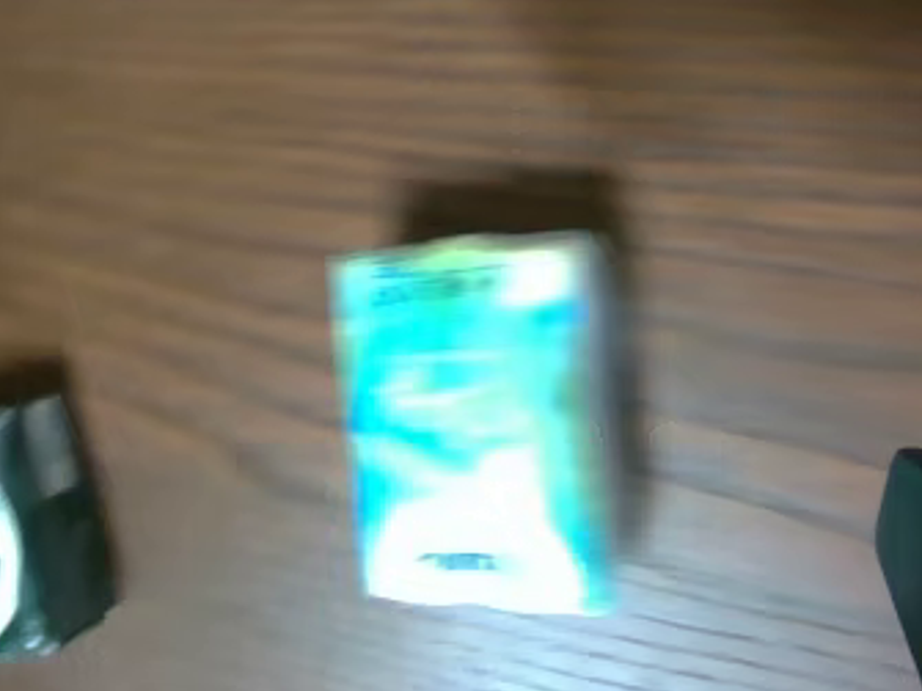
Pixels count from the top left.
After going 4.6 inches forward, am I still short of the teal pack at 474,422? Nope.
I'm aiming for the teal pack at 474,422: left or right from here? Right.
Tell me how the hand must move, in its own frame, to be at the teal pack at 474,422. Right: 0.5 inches, then down: 1.3 inches, then forward: 2.7 inches.
